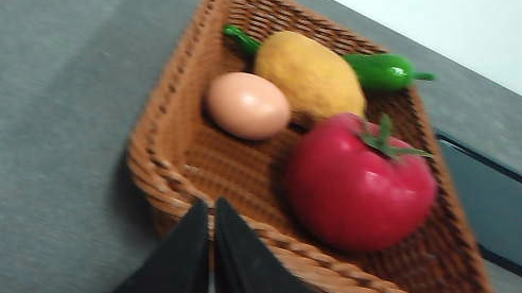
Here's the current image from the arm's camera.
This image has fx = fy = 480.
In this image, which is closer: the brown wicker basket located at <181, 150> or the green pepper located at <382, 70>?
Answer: Of the green pepper located at <382, 70> and the brown wicker basket located at <181, 150>, the one nearer the lens is the brown wicker basket.
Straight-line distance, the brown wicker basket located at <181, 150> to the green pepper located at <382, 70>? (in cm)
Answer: The distance from the brown wicker basket located at <181, 150> to the green pepper located at <382, 70> is 19.9 centimetres.
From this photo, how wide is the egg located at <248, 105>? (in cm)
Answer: The breadth of the egg located at <248, 105> is about 4.3 centimetres.
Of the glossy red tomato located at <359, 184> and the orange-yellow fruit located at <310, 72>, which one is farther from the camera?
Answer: Comparing how far the orange-yellow fruit located at <310, 72> and the glossy red tomato located at <359, 184> are from the camera, the farther is the orange-yellow fruit.
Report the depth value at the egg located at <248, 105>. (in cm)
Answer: Along the camera's viewing axis, the egg located at <248, 105> is 31.1 centimetres out.
